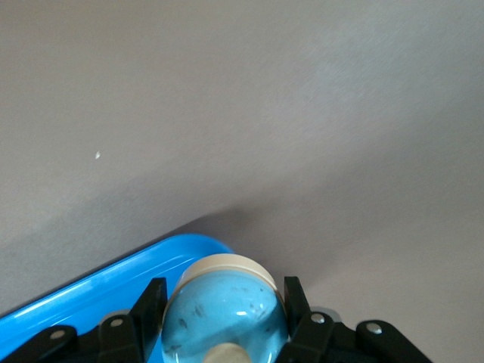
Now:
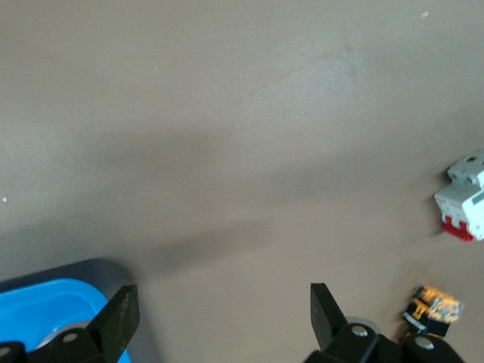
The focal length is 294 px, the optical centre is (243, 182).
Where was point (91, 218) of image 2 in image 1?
[200, 161]
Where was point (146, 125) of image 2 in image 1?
[250, 24]
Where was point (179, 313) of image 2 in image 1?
[331, 274]
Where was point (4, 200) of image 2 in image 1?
[97, 156]
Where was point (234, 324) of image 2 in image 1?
[408, 279]
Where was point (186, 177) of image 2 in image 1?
[311, 81]
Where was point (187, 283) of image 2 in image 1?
[336, 229]
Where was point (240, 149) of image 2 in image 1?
[373, 29]
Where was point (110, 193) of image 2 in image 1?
[219, 122]
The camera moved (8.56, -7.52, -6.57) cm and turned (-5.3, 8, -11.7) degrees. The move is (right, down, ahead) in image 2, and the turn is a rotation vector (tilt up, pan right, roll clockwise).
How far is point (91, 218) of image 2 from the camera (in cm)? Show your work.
In image 1: (200, 161)
Lens distortion: small
Corrected for the turn = (200, 161) rotated by (5.3, -8, 11.7) degrees = (165, 120)
Parallax in y = 120 - 218 = -98 px
Pixels from centre = 120 - 182 = -62 px
Depth = (focal length * move down - pixels from centre * move ahead) / parallax = (294 * (-7.52) - (-62) * (-6.57)) / (-98) = (-2210.88 - 407.34) / (-98) = -2618.22 / (-98) = 26.7 cm
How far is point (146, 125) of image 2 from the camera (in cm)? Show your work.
In image 1: (250, 24)
Lens distortion: small
Corrected for the turn = (250, 24) rotated by (5.3, -8, 11.7) degrees = (245, -12)
Parallax in y = -12 - 125 = -137 px
Pixels from centre = -12 - 182 = -194 px
Depth = (focal length * move down - pixels from centre * move ahead) / parallax = (294 * (-7.52) - (-194) * (-6.57)) / (-137) = (-2210.88 - 1274.58) / (-137) = -3485.46 / (-137) = 25.4 cm
